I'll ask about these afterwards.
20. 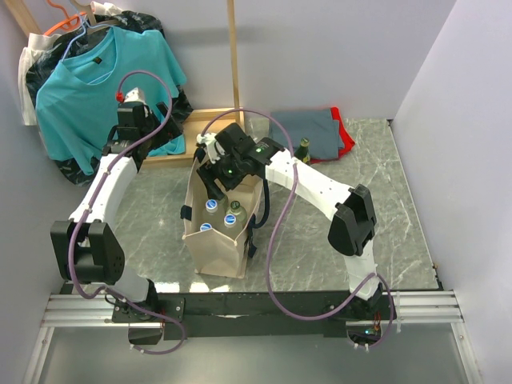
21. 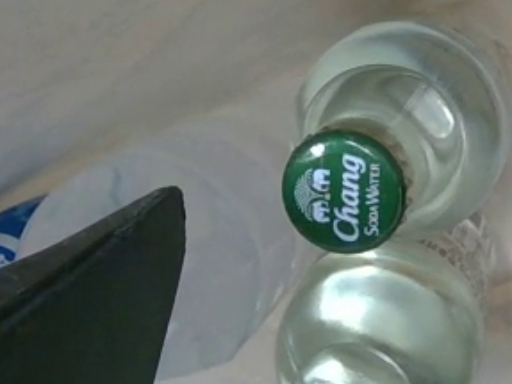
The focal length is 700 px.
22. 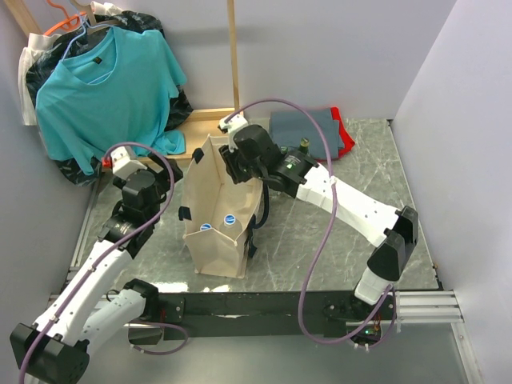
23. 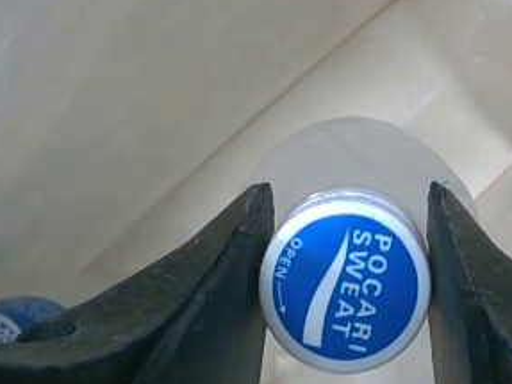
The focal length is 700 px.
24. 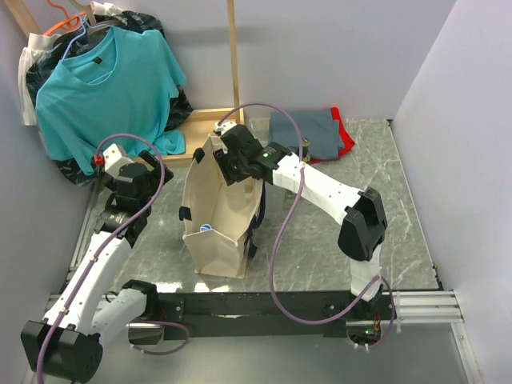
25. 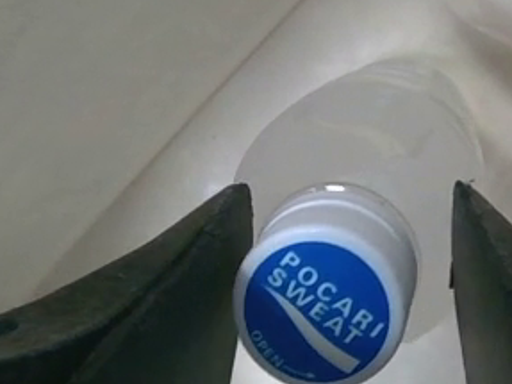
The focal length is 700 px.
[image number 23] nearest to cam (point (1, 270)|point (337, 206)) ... point (337, 206)
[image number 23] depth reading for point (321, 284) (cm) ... 12
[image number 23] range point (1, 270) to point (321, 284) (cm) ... 24
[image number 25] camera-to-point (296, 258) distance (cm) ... 12
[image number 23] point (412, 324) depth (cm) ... 12
